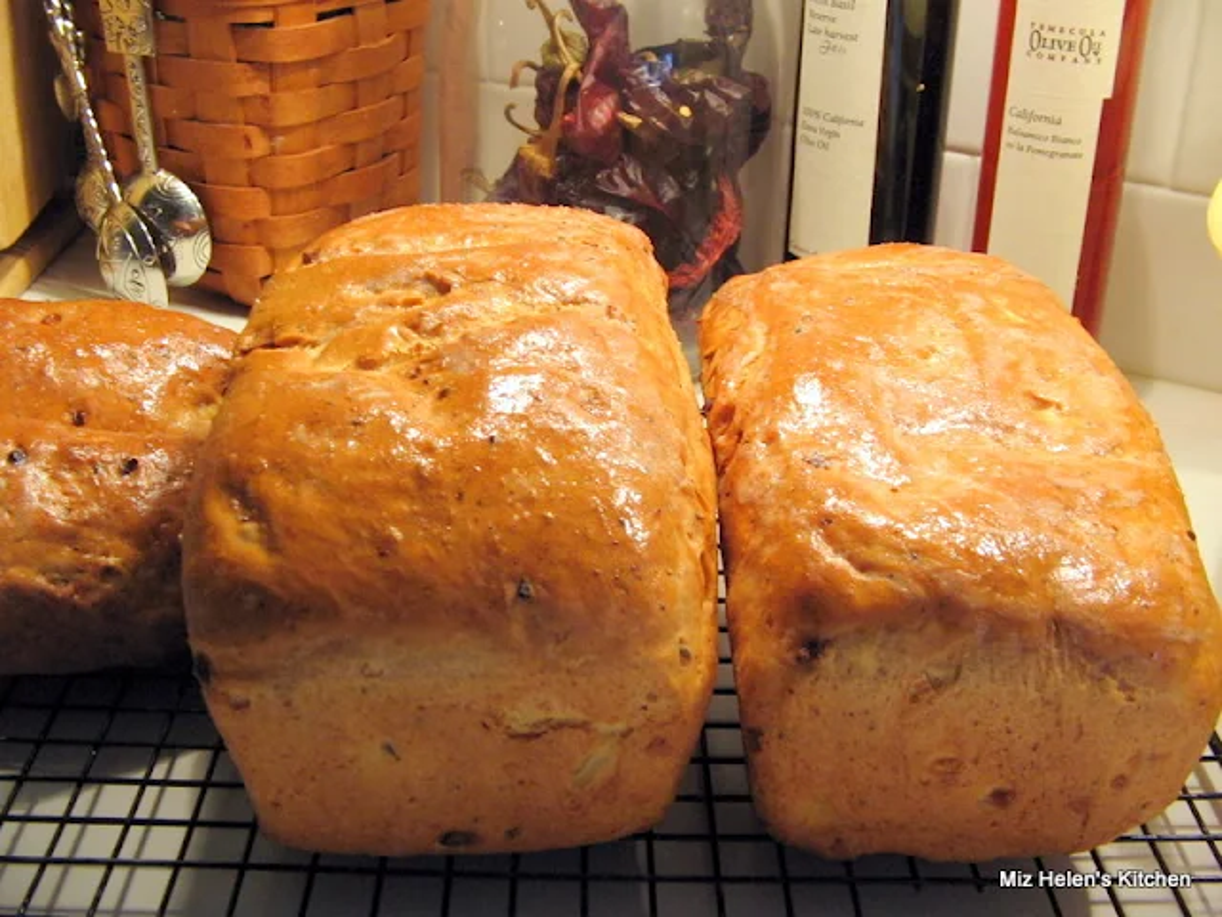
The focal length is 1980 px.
Input: Can I get the width of the loaf of bread @ [455, 537]?
Output: Around 135 millimeters, I'd say.
Input: Find the distance between the loaf of bread @ [455, 537] and the camera.
Output: About 499 millimeters from the camera.
